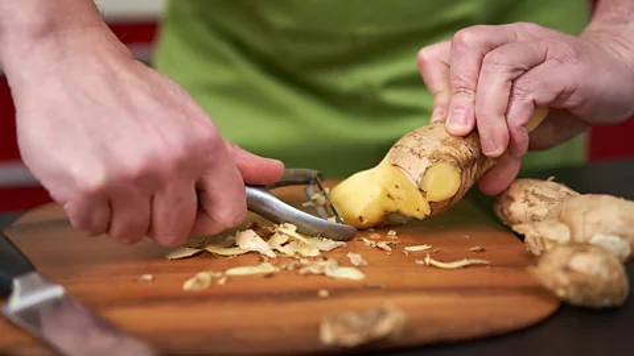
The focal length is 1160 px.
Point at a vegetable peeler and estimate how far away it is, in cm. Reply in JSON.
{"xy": [295, 214], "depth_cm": 55.4}
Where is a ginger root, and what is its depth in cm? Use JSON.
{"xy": [415, 178], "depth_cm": 55.5}
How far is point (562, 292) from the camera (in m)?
0.489
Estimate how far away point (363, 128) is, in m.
0.722
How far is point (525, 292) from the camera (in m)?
0.501
